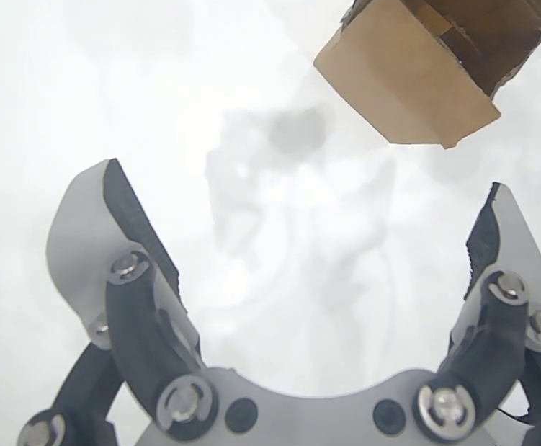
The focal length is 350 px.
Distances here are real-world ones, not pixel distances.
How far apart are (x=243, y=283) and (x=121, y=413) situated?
125mm

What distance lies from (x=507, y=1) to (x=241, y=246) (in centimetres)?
21.2

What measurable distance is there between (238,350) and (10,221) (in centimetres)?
16.8

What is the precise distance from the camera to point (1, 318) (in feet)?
0.807

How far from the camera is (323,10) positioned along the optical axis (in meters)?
0.207

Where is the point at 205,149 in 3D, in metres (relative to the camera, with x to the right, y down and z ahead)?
(-0.042, -0.047, 0.226)

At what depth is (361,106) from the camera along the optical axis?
0.685 ft

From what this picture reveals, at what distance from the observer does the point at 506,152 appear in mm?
236

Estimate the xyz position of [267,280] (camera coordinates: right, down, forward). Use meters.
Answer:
(-0.001, 0.039, 0.249)

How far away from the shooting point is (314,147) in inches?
8.97

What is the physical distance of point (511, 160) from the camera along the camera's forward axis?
0.237 meters

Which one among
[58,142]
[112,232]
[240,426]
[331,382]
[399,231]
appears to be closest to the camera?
[240,426]

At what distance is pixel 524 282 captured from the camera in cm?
7.5

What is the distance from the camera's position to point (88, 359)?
8.5 centimetres

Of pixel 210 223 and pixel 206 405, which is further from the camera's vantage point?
pixel 210 223

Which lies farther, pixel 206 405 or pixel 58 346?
pixel 58 346

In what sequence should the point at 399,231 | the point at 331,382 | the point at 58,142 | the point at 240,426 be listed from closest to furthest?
1. the point at 240,426
2. the point at 58,142
3. the point at 399,231
4. the point at 331,382

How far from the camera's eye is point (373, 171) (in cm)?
23.3

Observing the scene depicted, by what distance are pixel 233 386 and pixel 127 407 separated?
9.45 inches

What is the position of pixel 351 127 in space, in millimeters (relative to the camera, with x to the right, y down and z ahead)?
(55, -65, 226)

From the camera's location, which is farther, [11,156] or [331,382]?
[331,382]

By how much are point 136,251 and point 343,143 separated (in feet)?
0.570

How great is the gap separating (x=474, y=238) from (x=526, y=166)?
20.1cm
